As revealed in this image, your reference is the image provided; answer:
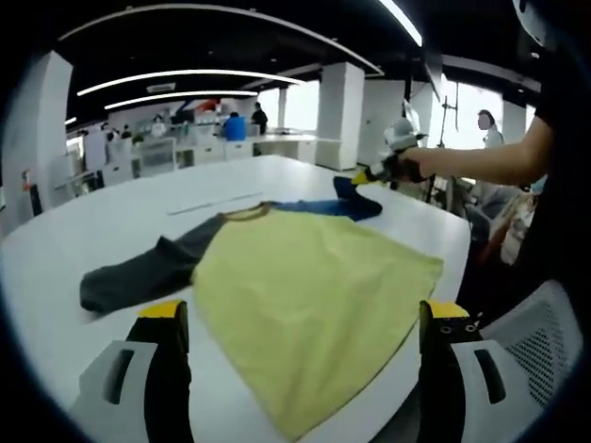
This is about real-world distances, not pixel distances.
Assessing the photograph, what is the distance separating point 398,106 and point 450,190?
354.2 cm

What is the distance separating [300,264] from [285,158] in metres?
0.967

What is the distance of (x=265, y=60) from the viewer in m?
3.737

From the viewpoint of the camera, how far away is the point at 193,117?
16.260 feet

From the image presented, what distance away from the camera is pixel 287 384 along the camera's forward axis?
143mm

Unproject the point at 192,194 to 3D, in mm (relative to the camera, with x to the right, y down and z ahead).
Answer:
(-329, -84, 577)

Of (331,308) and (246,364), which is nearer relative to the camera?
(246,364)

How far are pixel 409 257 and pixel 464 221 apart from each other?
384mm

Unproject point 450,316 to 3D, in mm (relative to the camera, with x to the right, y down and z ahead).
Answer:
(77, 48, 70)

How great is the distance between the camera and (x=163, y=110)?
4.676m

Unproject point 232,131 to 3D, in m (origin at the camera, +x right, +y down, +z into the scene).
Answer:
(-0.868, -1.216, 2.434)

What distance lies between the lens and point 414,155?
340 millimetres

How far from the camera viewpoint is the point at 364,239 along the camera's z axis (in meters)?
0.383

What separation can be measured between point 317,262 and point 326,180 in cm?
50.7

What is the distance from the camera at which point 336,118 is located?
3963 millimetres

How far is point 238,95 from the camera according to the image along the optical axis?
227.29 inches

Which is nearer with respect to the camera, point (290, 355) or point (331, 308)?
point (290, 355)

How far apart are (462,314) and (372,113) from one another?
18.148 ft

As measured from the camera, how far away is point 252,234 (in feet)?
1.253

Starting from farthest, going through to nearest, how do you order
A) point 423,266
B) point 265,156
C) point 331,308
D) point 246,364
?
point 265,156
point 423,266
point 331,308
point 246,364

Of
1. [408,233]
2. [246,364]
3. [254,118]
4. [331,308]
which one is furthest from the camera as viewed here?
[254,118]

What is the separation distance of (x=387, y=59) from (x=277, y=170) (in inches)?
175.82

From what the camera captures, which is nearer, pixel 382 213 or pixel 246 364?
pixel 246 364
